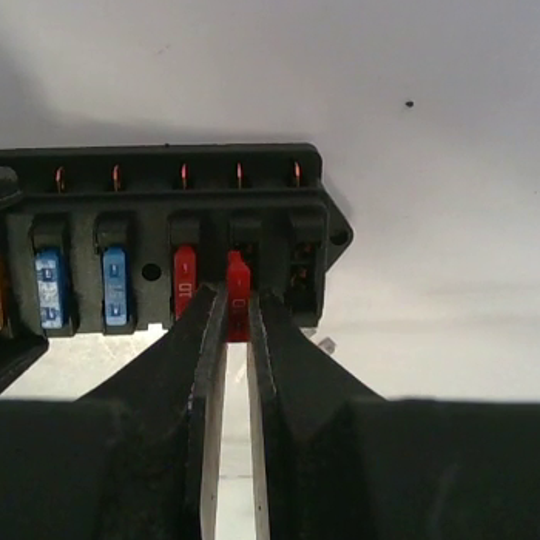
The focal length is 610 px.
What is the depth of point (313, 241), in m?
0.15
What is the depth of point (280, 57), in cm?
16.4
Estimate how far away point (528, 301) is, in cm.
20.0
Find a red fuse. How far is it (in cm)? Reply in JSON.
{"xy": [238, 272], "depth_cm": 14.2}
